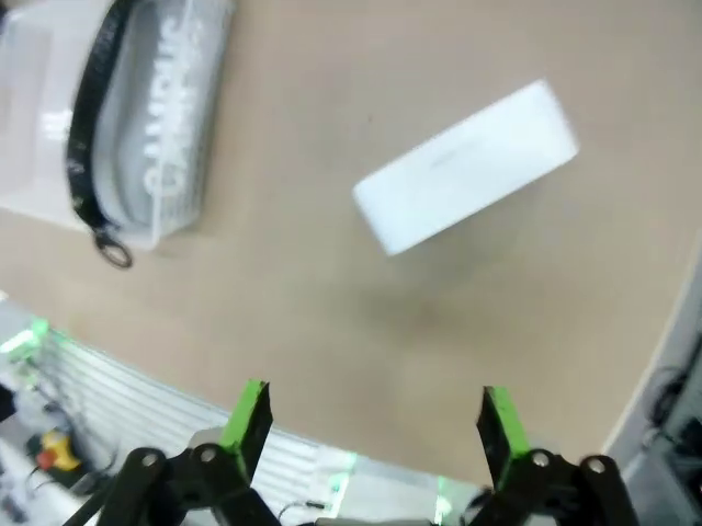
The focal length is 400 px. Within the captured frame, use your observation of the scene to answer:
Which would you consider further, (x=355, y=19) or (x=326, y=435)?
(x=326, y=435)

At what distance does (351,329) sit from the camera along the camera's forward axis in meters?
0.34

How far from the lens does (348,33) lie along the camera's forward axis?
264 mm

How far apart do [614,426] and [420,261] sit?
23.9 centimetres

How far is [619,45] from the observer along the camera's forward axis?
206 millimetres

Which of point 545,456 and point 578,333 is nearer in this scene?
point 545,456

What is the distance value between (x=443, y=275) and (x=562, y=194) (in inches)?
4.29

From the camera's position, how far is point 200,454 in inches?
3.88

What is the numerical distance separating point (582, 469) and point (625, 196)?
9.35 inches

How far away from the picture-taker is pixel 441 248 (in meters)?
0.29

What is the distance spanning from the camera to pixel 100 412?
54.9 centimetres

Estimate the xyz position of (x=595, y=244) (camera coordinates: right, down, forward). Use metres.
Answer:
(0.185, -0.023, 0.257)

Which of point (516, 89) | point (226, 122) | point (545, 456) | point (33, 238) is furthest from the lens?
point (33, 238)

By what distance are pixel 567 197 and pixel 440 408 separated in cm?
20.4

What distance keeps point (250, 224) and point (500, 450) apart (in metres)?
0.28

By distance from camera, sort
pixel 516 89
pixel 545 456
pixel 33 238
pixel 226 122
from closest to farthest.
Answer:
pixel 545 456, pixel 516 89, pixel 226 122, pixel 33 238

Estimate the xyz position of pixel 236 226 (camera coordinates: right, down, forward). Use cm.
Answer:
(-9.5, -4.3, 34.1)

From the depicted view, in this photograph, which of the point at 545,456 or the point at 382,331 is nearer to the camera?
the point at 545,456

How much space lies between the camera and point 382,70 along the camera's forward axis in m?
0.27

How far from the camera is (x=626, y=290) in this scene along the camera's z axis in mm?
257

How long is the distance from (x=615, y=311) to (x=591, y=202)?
3.52 inches

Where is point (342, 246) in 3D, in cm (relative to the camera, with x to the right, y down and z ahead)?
(-0.2, -2.3, 31.6)

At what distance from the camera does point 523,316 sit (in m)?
0.29
